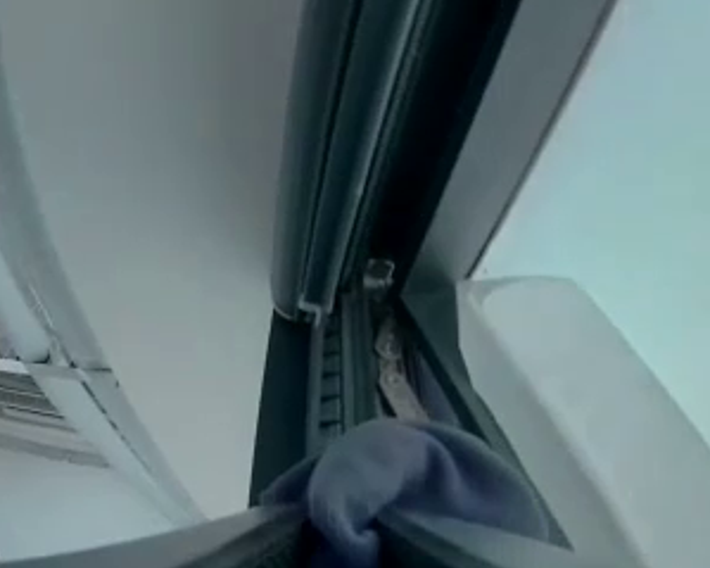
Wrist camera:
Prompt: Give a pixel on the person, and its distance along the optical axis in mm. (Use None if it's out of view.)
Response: None

Prompt: Give a pixel on the cloth, and its distance along the optical axis in mm. (Use None if it's out of view.)
Response: (359, 502), 93 mm

Prompt: Checking: how far is point (466, 212) from my camera right now (mm)? No need to be exact. Just the number.
Response: 173

Prompt: In terms of distance to the camera, which is greater: point (214, 55) or point (184, 348)?
Response: point (184, 348)

